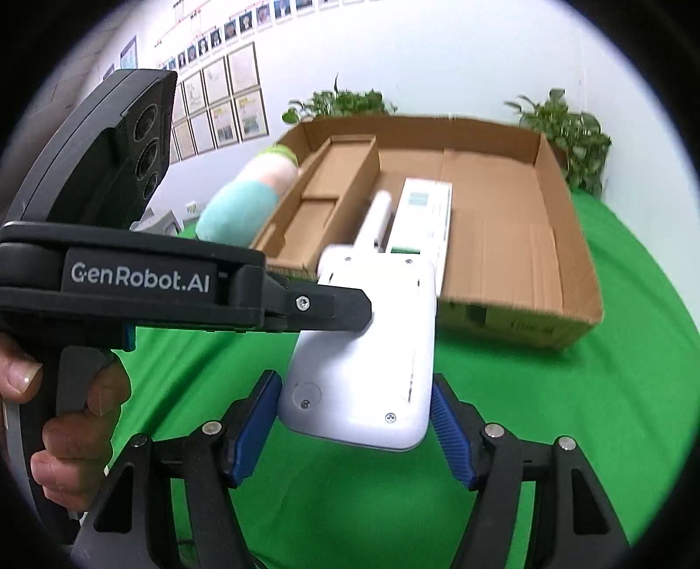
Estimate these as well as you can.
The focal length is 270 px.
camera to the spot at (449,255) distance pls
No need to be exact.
roughly 291 millimetres
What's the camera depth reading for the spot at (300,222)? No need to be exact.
roughly 322 millimetres
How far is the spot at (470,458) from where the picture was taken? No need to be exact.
roughly 66 millimetres
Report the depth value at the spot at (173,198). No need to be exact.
roughly 2012 millimetres
